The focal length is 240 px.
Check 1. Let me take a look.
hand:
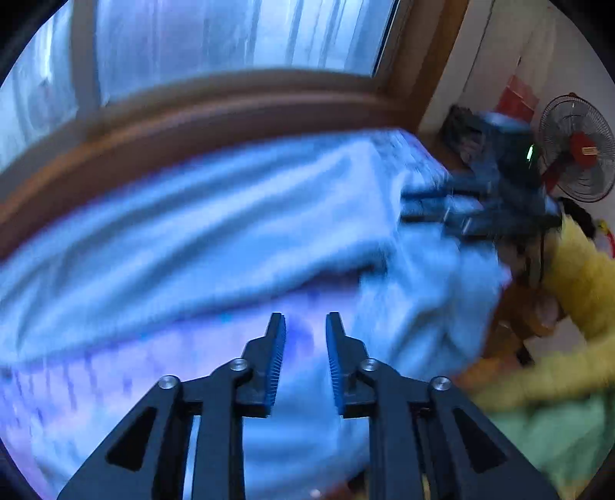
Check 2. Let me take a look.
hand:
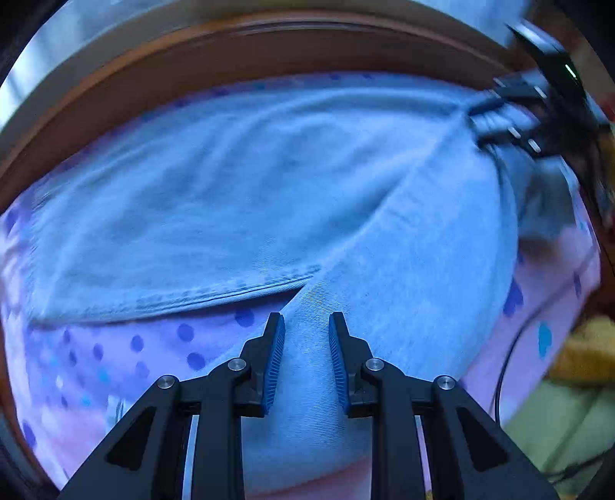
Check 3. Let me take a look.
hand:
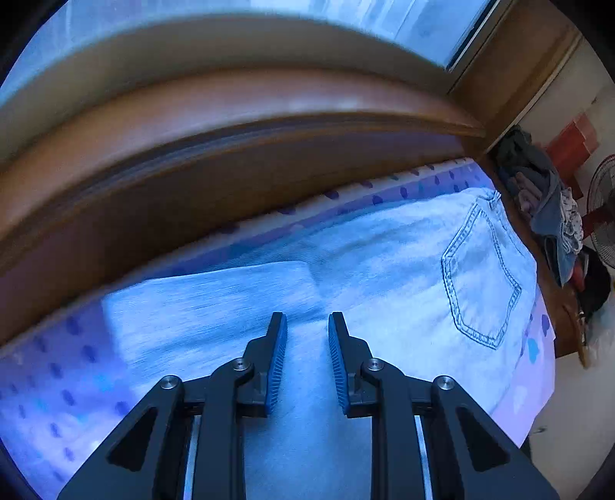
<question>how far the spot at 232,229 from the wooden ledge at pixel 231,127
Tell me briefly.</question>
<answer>Roughly 0.072 m.</answer>
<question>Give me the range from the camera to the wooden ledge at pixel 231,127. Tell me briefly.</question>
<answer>I'd say 0.104 m.</answer>
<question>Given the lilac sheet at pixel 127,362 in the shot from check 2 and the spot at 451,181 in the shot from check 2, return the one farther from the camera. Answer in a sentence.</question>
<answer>I'd go with the spot at 451,181 in the shot from check 2.</answer>
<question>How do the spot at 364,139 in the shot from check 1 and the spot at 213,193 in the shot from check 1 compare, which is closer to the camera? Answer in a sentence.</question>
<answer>The spot at 213,193 in the shot from check 1 sits closer.</answer>
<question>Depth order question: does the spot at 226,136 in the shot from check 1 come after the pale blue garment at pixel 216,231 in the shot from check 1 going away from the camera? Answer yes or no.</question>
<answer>yes</answer>
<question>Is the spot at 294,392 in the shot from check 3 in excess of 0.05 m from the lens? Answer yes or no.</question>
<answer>yes</answer>
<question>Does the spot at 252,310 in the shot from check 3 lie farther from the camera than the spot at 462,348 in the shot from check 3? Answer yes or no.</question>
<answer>no</answer>
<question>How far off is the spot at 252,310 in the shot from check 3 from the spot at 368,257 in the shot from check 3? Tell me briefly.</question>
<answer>approx 0.092 m</answer>
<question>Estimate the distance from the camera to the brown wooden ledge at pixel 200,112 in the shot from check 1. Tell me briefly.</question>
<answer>0.299 m from the camera.</answer>
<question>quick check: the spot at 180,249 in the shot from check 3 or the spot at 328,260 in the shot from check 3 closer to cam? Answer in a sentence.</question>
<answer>The spot at 180,249 in the shot from check 3 is closest.</answer>
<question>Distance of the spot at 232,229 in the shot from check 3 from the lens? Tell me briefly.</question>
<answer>It's 0.156 m away.</answer>
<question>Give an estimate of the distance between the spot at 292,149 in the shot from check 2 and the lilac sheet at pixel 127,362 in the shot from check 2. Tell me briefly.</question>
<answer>The distance is about 0.223 m.</answer>
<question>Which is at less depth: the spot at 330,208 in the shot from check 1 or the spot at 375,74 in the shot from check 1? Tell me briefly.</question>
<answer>the spot at 330,208 in the shot from check 1</answer>
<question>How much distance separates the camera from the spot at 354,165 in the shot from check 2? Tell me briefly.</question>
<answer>It's 0.185 m away.</answer>
